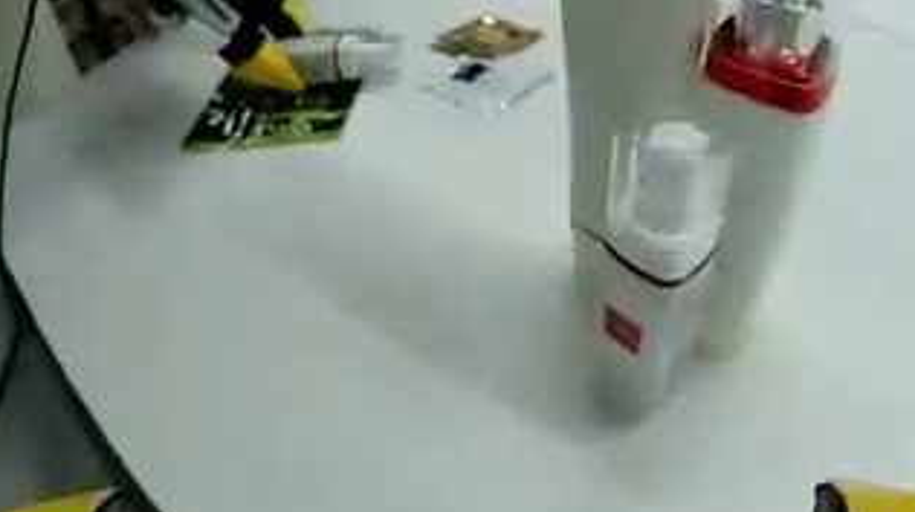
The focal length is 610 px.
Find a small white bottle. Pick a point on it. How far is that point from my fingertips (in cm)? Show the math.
Where the fingertips would meet: pixel (518, 481), depth ≈ 12.8 cm
Small white bottle: pixel (667, 183), depth ≈ 15.0 cm
Ahead = object depth − fingertip depth = 15.0 − 12.8 = 2.2 cm
Right of the fingertips ≈ 3.9 cm
Down from the fingertips ≈ -6.8 cm
Straight-line distance = √(ahead² + right² + down²) = √(2.2² + 3.9² + (-6.8)²) = 8.1 cm
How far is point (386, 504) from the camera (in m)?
0.21
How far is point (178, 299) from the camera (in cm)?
29.0
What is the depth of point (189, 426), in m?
0.24
